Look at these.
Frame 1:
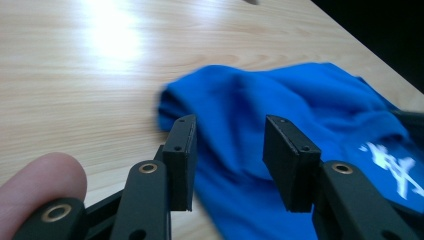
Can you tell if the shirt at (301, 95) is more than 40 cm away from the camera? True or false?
false
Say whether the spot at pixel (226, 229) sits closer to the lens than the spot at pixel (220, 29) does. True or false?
true
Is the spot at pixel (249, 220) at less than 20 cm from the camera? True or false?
true
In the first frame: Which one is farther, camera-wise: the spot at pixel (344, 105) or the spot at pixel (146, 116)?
the spot at pixel (344, 105)
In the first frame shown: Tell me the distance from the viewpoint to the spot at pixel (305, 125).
~18.6 cm
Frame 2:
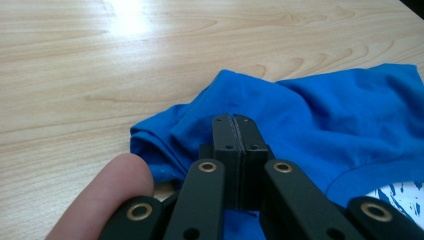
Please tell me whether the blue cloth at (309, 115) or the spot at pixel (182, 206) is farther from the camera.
the blue cloth at (309, 115)
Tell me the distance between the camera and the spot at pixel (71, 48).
~14.7 cm
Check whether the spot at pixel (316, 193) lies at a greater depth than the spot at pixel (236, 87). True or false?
false
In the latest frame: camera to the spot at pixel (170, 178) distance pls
~10.0 cm
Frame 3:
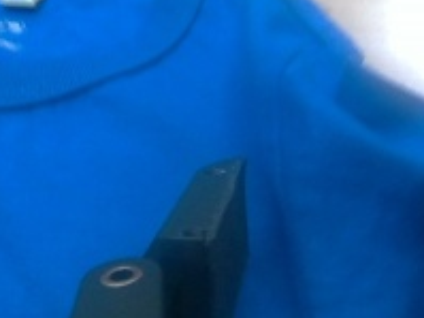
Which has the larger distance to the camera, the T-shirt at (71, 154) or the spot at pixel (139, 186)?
the T-shirt at (71, 154)
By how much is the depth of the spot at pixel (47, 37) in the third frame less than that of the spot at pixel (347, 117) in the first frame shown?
5.2 cm
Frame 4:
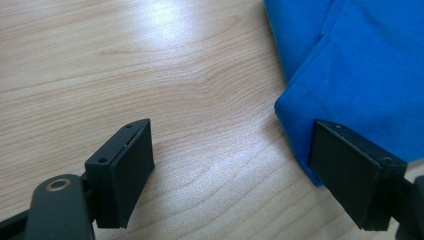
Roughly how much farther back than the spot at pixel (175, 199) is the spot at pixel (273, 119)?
~2.2 cm
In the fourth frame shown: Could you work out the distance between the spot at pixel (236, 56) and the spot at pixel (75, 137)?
~10.3 cm
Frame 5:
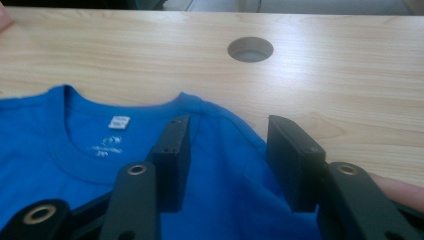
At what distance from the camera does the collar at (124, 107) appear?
~19.9 cm
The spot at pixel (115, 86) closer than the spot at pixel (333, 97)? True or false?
false
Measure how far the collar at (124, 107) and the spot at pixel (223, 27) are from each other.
~16.1 cm
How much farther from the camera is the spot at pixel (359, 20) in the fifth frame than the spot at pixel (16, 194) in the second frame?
15.8 cm
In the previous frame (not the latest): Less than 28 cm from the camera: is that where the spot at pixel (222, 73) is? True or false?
true
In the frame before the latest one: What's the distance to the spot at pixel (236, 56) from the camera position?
~13.9 cm
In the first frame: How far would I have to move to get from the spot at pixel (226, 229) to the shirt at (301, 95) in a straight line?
~14.2 cm
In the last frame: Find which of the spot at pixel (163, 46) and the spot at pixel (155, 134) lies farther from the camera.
the spot at pixel (163, 46)
